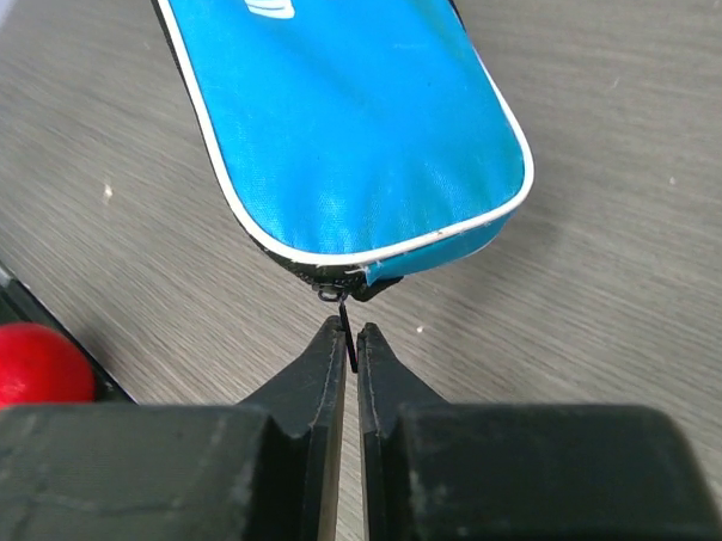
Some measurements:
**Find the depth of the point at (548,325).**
19.8cm

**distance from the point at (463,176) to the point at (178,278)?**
22.2cm

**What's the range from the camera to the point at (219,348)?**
27.1cm

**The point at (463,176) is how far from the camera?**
13.3cm

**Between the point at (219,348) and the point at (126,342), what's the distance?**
8.0cm

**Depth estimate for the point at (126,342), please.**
30.5cm

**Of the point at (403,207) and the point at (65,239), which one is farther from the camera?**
The point at (65,239)

